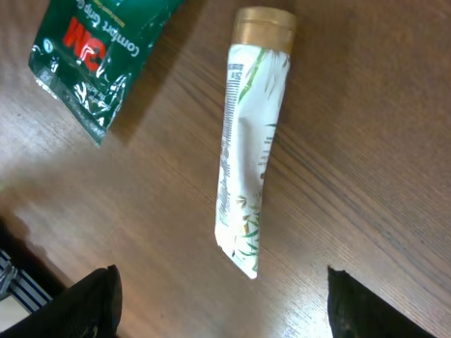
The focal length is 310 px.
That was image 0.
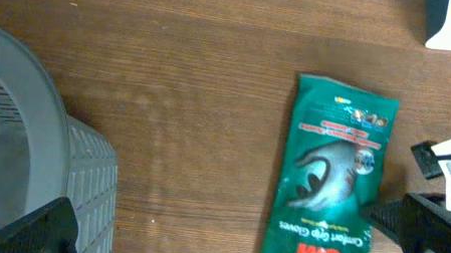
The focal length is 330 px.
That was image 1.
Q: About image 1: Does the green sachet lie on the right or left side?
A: right
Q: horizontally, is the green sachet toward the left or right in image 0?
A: left
